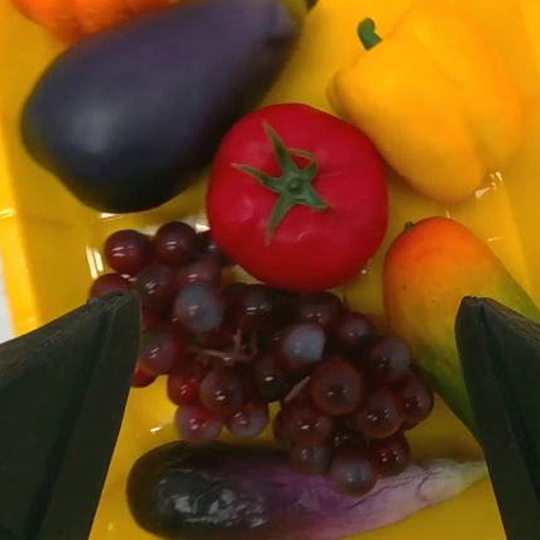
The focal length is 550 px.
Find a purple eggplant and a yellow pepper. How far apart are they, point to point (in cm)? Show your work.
Purple eggplant: at (216, 490), depth ~ 23.2 cm
Yellow pepper: at (425, 94), depth ~ 22.4 cm
Difference in the image plane ~ 18.7 cm
Depth difference = 23.2 - 22.4 = 0.8 cm
Distance = sqrt(difference in the image plane**2 + depth difference**2) = sqrt(18.7**2 + 0.8**2) = 18.7 cm
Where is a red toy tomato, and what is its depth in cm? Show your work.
Location: (299, 178)
Edge pixels: (215, 157), (381, 240)
Apparent size = sqrt((381 - 215)**2 + (240 - 157)**2) = 186 px
Physical size ~ 7.8 cm
Depth = focal length * physical size / apparent size = 550 * 7.8 / 186 = 23.1 cm
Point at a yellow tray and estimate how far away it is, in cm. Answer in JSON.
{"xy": [538, 216], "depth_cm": 25.6}
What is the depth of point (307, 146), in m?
0.223
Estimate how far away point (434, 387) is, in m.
0.241
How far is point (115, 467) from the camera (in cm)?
25.1
